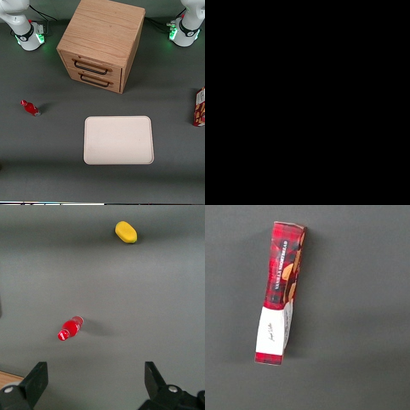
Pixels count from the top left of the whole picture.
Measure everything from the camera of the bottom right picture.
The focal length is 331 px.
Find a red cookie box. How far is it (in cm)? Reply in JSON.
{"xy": [280, 293], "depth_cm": 48.3}
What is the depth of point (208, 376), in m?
0.622
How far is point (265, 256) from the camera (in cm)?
55.8
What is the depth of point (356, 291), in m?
0.573
